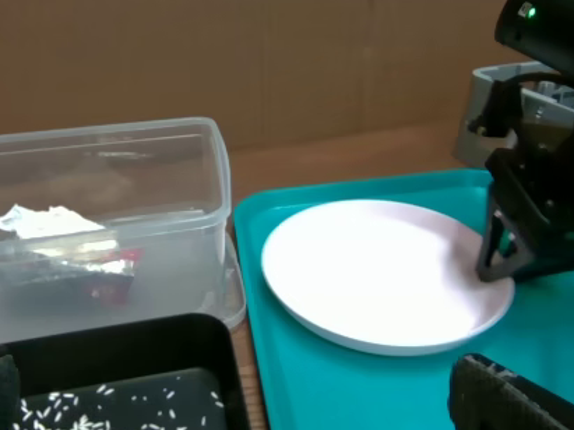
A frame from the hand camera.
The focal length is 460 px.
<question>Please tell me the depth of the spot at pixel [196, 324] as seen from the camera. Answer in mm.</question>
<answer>Roughly 285 millimeters.</answer>
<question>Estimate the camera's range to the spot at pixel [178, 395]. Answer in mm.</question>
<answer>Estimated at 281 millimeters.</answer>
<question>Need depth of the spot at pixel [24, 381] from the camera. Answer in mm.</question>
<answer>Estimated at 271 millimeters.</answer>
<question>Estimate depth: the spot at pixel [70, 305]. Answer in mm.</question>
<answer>It's roughly 286 millimeters from the lens.</answer>
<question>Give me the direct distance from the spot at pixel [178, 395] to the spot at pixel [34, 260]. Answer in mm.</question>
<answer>Around 123 millimeters, point to point.</answer>
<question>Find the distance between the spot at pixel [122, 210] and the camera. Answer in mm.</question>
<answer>Roughly 452 millimeters.</answer>
